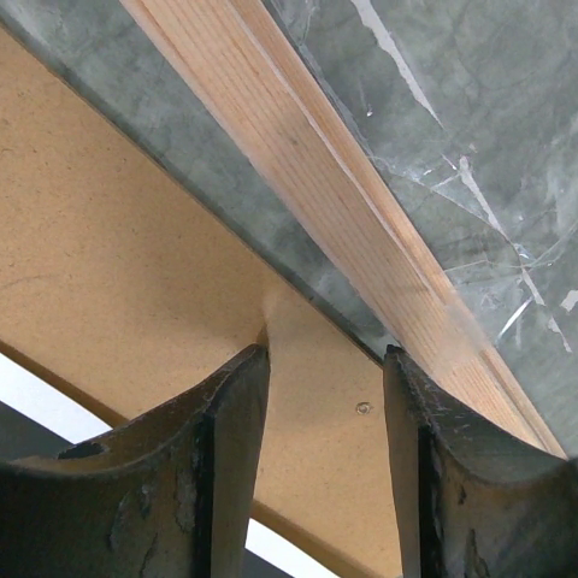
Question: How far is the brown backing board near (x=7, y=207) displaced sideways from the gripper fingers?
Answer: Left: 7.4 centimetres

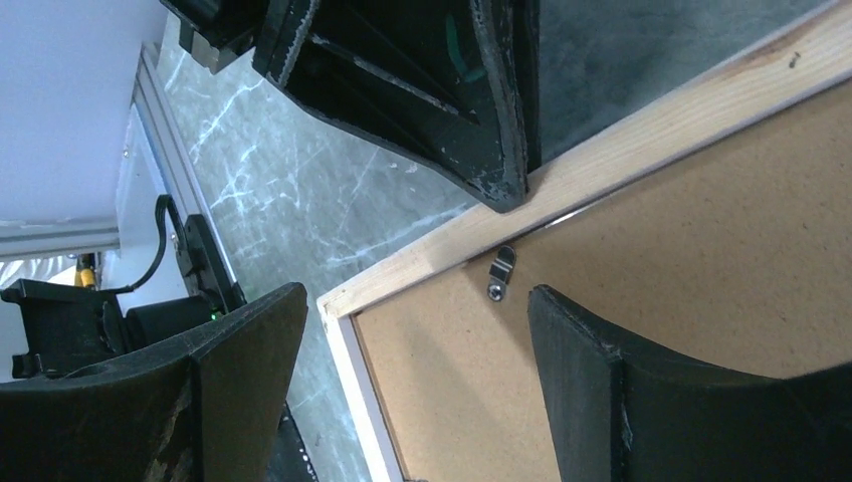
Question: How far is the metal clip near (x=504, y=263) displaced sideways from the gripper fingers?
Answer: Right: 3.2 centimetres

